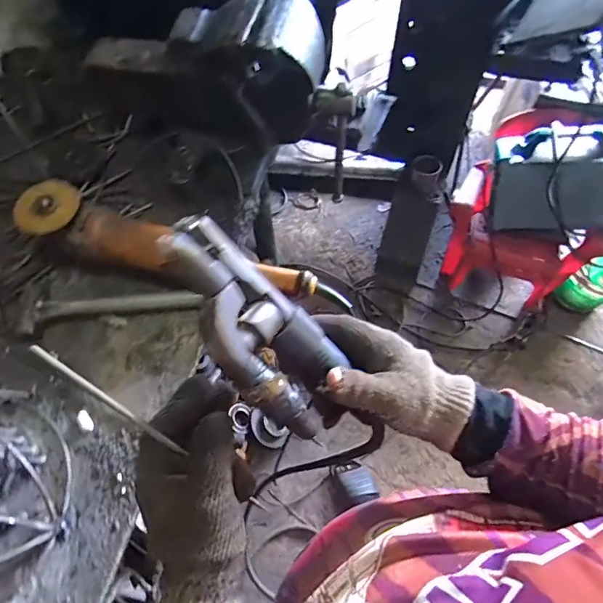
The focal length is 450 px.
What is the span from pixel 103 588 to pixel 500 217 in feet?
4.32

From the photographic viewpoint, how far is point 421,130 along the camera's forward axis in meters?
1.41

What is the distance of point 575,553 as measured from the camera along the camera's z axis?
21.6 centimetres

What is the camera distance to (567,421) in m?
0.36

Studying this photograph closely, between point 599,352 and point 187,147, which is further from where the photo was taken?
point 599,352

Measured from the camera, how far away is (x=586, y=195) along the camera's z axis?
1.31 meters

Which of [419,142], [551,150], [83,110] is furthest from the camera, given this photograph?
[419,142]

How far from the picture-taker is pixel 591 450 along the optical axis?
0.34 metres

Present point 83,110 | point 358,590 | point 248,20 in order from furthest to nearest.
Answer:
1. point 83,110
2. point 248,20
3. point 358,590

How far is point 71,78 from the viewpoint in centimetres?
71.0

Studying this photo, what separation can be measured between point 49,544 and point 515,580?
0.43 metres

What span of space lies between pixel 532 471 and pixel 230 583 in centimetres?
24.3

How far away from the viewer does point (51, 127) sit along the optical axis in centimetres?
72.9

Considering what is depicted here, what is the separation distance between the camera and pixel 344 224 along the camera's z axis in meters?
1.72

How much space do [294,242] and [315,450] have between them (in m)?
0.76

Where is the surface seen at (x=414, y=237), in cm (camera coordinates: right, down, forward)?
(38.0, -21.7, 150.0)

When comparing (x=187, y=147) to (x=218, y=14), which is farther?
(x=187, y=147)

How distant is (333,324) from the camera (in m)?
0.38

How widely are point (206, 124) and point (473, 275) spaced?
3.770 feet

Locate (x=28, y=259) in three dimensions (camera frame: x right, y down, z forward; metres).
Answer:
(-0.369, -0.056, 0.602)

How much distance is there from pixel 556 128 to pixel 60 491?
1358mm

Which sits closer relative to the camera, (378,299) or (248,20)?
(248,20)

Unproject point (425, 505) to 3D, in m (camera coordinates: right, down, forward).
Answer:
(0.107, 0.177, 0.386)
